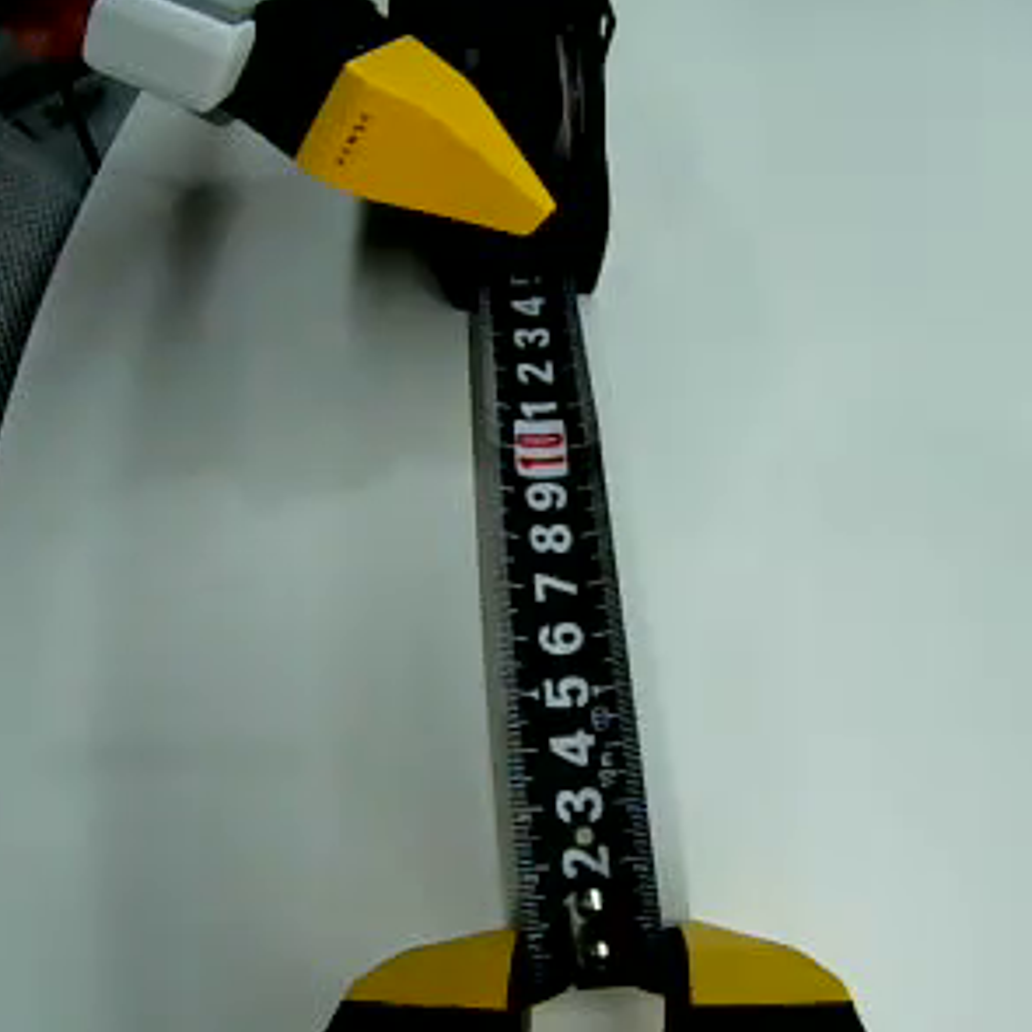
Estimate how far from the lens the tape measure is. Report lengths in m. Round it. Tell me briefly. The tape measure has a depth from the camera of 0.12 meters.
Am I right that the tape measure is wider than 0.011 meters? yes
